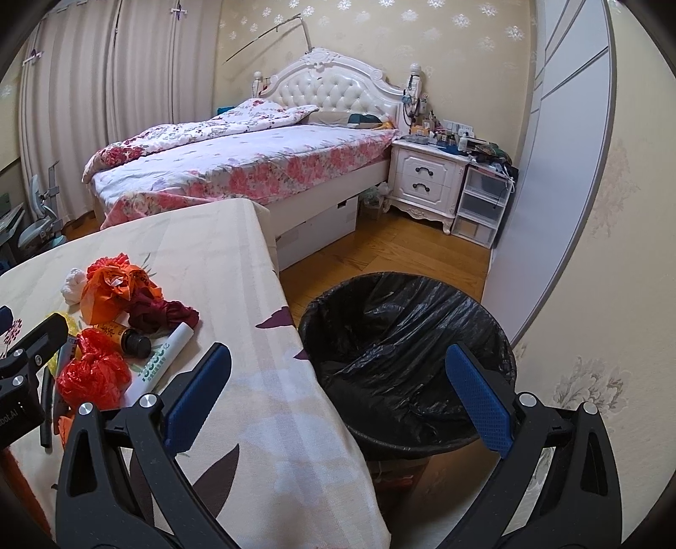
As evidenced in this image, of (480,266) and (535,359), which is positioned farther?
(480,266)

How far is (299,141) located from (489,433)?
1.282 m

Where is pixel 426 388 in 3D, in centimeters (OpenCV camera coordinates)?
(12.8, 17.0, 33.8)

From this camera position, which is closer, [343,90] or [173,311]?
[173,311]

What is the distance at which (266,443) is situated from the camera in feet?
0.439

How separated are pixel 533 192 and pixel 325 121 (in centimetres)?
159.9

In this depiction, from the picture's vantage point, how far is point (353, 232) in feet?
5.422

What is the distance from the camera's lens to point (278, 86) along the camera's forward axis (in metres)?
2.196

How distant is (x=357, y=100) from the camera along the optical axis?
6.174 ft

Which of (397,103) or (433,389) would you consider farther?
(397,103)

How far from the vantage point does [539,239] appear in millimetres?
515

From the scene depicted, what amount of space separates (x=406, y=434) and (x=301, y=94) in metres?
2.709

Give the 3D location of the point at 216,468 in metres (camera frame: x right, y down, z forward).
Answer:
(-0.076, 0.121, 0.114)

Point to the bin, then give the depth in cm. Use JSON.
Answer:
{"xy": [405, 338], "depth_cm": 35.5}

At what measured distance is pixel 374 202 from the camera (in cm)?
164.1

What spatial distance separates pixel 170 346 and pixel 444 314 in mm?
346

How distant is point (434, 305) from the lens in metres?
0.372

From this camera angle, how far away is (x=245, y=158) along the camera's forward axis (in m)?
0.811
